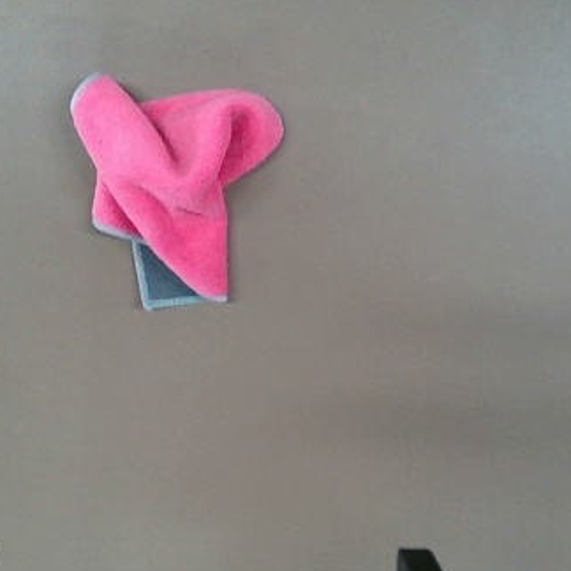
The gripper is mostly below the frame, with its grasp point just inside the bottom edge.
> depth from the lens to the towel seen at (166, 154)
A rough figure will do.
19 inches
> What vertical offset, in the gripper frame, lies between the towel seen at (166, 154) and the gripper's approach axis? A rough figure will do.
5 inches up
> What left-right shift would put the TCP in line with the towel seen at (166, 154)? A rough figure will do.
2 inches left
